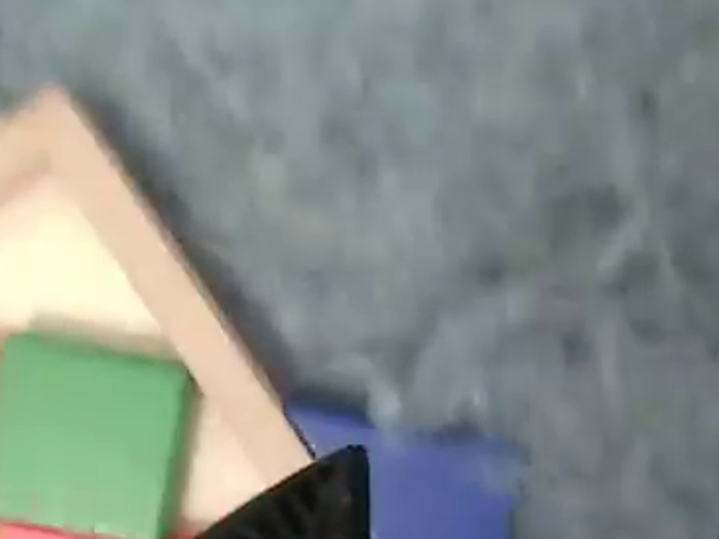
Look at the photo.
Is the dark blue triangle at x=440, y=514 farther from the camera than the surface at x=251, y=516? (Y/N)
Y.
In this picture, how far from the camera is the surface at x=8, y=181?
7.1 inches.
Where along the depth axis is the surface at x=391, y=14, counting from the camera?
7.2 inches.
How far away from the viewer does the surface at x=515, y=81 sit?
7.2 inches.
